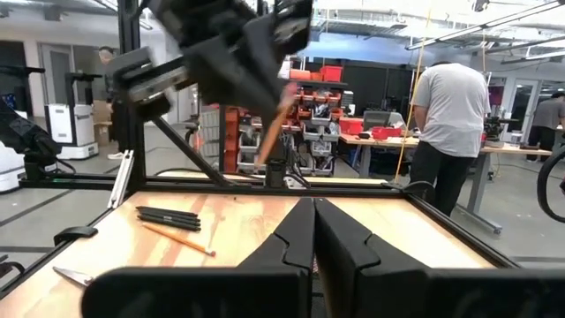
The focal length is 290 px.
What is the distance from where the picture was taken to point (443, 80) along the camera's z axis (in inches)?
62.38

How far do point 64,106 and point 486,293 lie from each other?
4.24m

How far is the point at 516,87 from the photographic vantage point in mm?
4373

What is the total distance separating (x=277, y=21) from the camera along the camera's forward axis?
256mm

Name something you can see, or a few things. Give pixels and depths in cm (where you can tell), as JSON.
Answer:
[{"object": "pencil", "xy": [268, 132]}, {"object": "table", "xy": [484, 177], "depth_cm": 259.4}]

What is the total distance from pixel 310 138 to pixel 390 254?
83.21 inches

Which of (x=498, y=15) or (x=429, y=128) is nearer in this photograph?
(x=429, y=128)

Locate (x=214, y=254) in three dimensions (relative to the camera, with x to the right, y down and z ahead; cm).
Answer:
(-11.3, 15.7, 46.6)

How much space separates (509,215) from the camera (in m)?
2.82

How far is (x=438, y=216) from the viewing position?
644mm

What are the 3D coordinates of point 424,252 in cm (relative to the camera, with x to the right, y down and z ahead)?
(25.2, 16.8, 51.2)

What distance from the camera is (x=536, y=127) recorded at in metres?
3.66

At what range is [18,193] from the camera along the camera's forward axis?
2531 millimetres

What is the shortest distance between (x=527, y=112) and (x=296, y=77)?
13.861ft

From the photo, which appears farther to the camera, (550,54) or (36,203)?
(550,54)

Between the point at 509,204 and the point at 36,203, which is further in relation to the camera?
the point at 509,204

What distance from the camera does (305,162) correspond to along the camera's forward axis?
2.30m

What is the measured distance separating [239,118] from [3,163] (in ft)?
6.77
